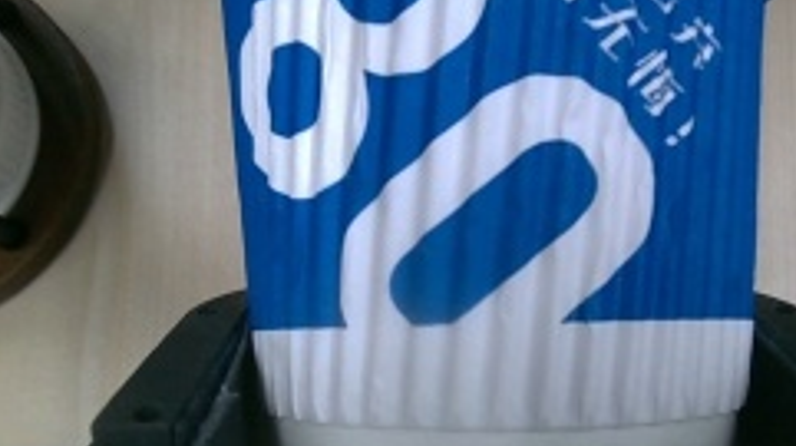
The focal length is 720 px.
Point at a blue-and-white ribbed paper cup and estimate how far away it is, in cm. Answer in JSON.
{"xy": [493, 47], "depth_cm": 6.4}
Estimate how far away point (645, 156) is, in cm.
6.6
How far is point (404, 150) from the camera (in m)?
0.07
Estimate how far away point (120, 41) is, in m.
0.21
